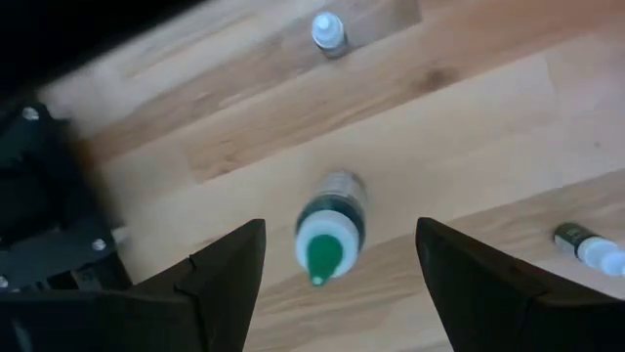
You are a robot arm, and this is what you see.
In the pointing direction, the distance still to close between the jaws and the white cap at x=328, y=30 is 9.7 centimeters.
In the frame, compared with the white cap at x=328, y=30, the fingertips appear lower.
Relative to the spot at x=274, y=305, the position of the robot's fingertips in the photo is higher.
